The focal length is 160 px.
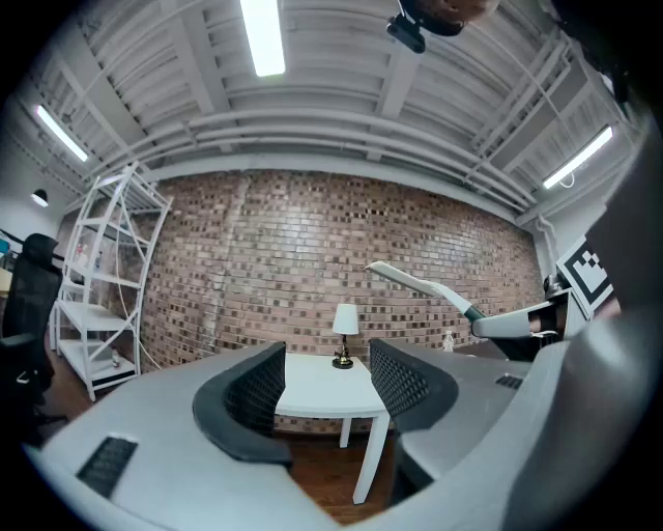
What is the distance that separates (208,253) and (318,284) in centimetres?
97.1

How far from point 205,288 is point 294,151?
5.434 feet

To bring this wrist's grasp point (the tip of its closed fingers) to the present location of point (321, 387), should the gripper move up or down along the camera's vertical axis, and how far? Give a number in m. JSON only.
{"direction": "down", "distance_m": 0.484}

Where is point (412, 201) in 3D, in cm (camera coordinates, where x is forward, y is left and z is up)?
(148.1, -87.3, 66.3)

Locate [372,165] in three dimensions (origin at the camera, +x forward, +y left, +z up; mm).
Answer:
(1570, -477, 1122)

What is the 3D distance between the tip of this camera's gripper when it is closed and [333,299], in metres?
1.041

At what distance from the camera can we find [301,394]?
1.657ft

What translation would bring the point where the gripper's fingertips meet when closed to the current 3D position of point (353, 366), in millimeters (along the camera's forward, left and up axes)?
(736, -135, -569)

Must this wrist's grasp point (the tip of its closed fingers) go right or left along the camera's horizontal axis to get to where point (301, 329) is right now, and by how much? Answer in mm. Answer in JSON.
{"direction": "left", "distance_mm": 208}

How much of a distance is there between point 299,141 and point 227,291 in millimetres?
1495

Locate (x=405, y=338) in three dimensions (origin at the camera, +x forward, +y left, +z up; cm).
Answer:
(109.6, -59.3, -58.7)

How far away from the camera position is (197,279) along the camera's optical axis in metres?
1.061

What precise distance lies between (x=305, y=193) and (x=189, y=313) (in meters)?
1.446

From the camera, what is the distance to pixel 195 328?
3.129 feet

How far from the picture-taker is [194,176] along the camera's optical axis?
1338 millimetres

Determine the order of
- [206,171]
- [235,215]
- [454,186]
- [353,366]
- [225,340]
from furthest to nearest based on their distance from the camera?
1. [454,186]
2. [206,171]
3. [235,215]
4. [225,340]
5. [353,366]

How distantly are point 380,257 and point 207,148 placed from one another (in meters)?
2.558

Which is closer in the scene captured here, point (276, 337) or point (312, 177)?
point (276, 337)

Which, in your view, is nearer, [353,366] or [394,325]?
[353,366]

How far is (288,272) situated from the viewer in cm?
115.3

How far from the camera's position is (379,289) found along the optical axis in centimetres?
118.4

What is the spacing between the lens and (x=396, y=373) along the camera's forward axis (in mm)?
82

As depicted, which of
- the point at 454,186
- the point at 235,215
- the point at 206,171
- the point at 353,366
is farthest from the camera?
the point at 454,186

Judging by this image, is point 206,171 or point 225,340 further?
point 206,171

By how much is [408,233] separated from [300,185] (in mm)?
1119

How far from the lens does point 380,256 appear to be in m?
1.262

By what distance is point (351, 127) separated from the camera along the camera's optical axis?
4.783ft
